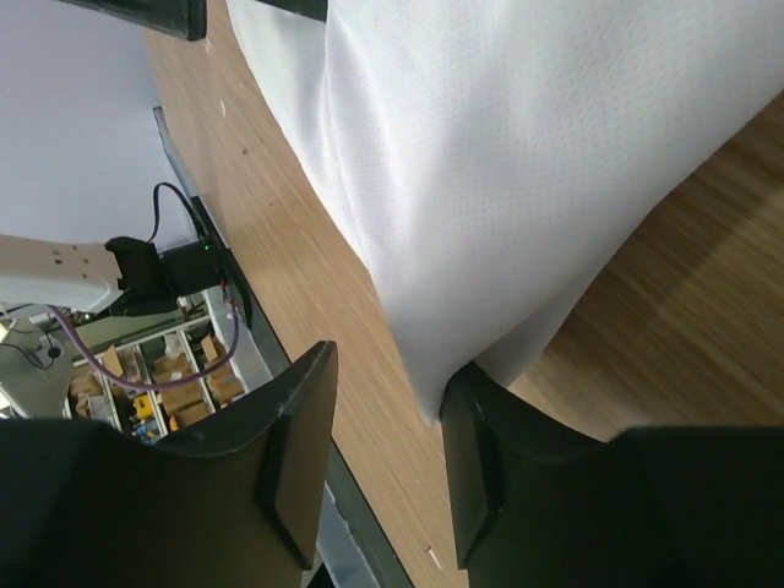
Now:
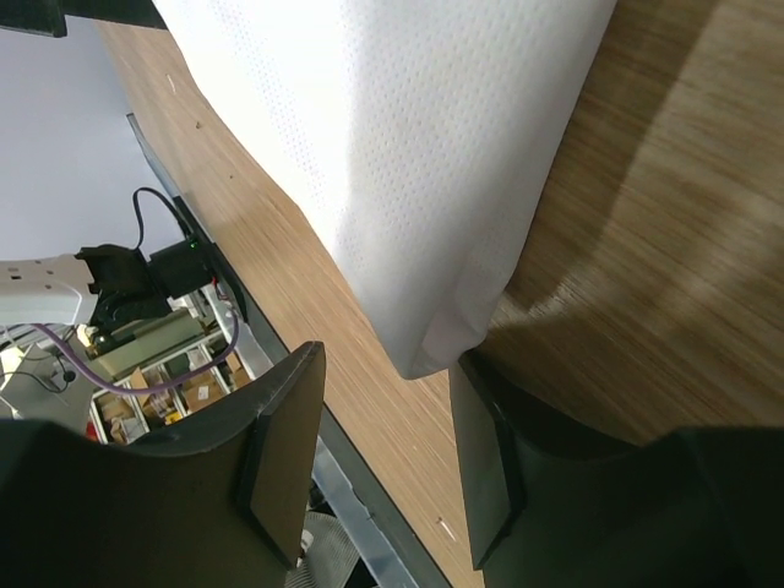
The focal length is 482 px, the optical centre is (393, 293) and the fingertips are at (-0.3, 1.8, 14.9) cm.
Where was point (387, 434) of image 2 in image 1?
[390, 464]
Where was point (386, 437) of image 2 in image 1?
[387, 466]
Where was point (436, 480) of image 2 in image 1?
[433, 513]
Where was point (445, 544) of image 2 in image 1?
[429, 572]
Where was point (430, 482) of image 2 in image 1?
[426, 513]
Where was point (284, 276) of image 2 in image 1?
[297, 286]
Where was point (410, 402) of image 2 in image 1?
[423, 443]
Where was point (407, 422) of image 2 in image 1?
[415, 459]
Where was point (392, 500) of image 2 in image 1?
[379, 523]
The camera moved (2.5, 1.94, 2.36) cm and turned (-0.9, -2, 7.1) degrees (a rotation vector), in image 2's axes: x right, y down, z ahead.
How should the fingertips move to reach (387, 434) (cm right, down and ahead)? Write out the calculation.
In image 1: (390, 464)
Lens distortion: small
With the camera's turn undone = (390, 464) rotated by (0.9, 2, -7.1) degrees = (427, 454)
Parallax in x = 427 − 387 = 40 px
Pixels from centre = 427 − 393 = 34 px
Depth = (focal length × move right − pixels from centre × move ahead) / parallax = (482 × 2.5 − 34 × 2.36) / 40 = (1205 − 80.24) / 40 = 1124.76 / 40 = 28.1 cm
Right of the camera = (x − centre x) × depth / focal length = (387 − 393) × 28.1 / 482 = -0.3 cm
Down from the camera = (y − centre y) × depth / focal length = (434 − 293) × 28.1 / 482 = 8.2 cm
From the fingertips = (right, down, depth) − fingertips = (-0.3, 8.2, 28.1) − (-0.3, 1.8, 14.9) = (0.0, 6.4, 13.2) cm
Between the fingers? no
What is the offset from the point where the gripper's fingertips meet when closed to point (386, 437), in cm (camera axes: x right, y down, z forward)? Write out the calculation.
In image 1: (387, 466)
Lens distortion: small
With the camera's turn undone = (387, 466) rotated by (0.9, 2, -7.1) degrees = (425, 456)
Parallax in x = 425 − 386 = 39 px
Pixels from centre = 425 − 393 = 32 px
Depth = (focal length × move right − pixels from centre × move ahead) / parallax = (482 × 2.5 − 32 × 2.36) / 39 = (1205 − 75.52) / 39 = 1129.48 / 39 = 29.0 cm
Right of the camera = (x − centre x) × depth / focal length = (386 − 393) × 29.0 / 482 = -0.4 cm
Down from the camera = (y − centre y) × depth / focal length = (437 − 293) × 29.0 / 482 = 8.7 cm
From the fingertips = (right, down, depth) − fingertips = (-0.4, 8.7, 29.0) − (-0.3, 1.8, 14.9) = (-0.1, 6.9, 14.1) cm
Between the fingers? no
